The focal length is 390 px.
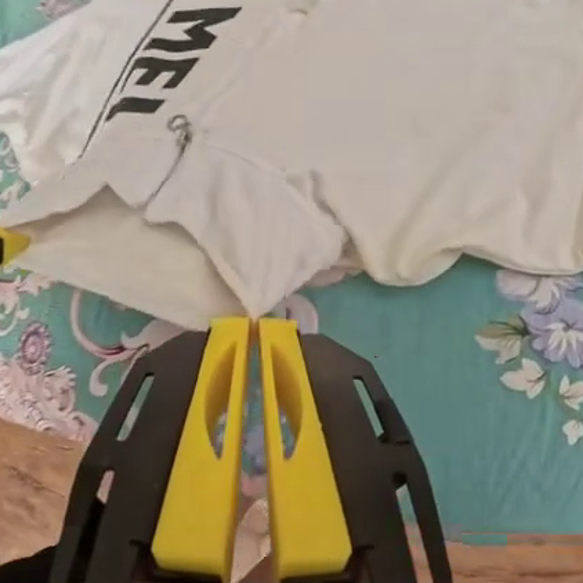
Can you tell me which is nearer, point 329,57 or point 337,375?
point 337,375

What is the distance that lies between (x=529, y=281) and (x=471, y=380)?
70 millimetres

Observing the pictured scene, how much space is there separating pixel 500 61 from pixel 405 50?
7.6cm

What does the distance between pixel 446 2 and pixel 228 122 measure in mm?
226

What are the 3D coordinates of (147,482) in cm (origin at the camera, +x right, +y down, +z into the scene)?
(-2.7, 3.6, 6.5)

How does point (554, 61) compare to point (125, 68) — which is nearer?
point (554, 61)

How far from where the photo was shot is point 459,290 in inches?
8.79

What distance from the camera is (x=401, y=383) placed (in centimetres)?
22.1

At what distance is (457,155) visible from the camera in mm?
241

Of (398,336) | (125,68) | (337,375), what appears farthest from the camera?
(125,68)

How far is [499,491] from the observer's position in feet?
0.633

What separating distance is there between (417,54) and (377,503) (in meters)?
0.315

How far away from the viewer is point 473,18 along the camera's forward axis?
269mm

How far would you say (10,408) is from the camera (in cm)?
28.5

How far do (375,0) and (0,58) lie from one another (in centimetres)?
57.8

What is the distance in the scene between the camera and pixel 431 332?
0.222 meters

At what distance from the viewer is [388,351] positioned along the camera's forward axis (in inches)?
8.93

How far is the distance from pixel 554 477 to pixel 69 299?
1.222 ft

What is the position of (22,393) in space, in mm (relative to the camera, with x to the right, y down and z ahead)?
(-238, 87, 284)

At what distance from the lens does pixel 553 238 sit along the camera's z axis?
21.6 centimetres

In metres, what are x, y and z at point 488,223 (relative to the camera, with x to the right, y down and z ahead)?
(0.123, -0.044, 0.226)

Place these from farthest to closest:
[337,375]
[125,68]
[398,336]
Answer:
1. [125,68]
2. [398,336]
3. [337,375]
